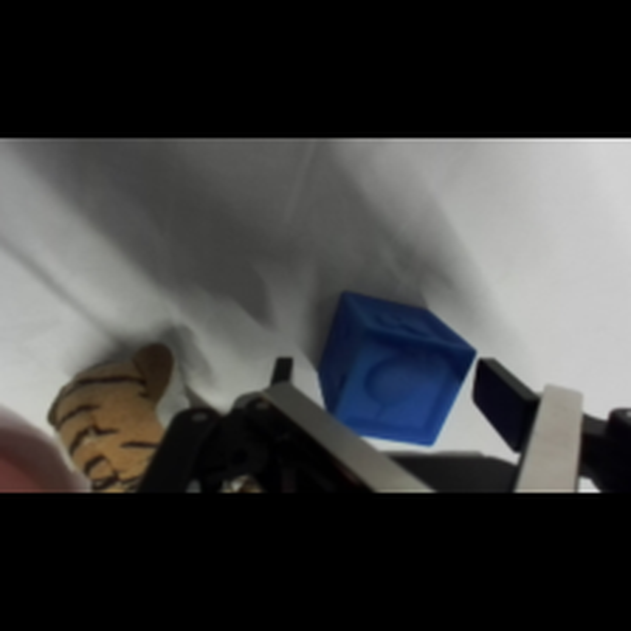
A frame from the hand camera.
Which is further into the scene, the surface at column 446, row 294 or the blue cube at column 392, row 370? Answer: surface at column 446, row 294
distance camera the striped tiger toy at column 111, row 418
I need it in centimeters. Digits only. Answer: 14.1
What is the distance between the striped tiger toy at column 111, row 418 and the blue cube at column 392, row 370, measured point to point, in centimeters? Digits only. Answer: 12.0
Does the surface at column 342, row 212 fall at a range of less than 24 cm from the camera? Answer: Yes
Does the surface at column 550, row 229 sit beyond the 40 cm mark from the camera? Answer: No
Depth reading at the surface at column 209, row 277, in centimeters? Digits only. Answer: 17.7
